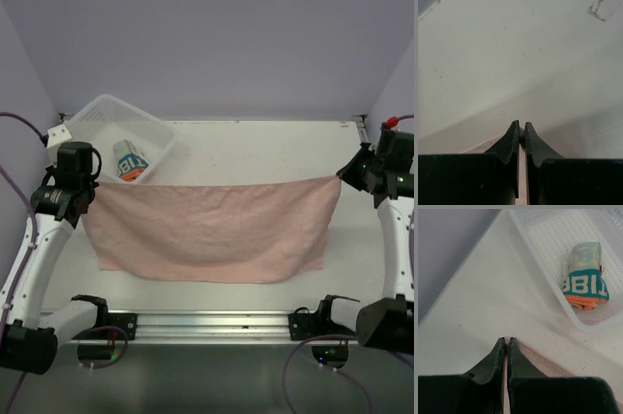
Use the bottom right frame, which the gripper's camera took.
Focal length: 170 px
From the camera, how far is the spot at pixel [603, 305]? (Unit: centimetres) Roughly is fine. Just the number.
40
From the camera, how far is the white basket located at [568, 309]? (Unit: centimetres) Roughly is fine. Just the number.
30
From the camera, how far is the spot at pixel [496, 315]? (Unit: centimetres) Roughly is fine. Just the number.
40
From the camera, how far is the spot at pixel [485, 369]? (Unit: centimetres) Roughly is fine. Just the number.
8
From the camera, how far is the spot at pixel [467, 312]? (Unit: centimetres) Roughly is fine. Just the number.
40
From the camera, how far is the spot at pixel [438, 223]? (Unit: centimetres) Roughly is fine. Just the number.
33
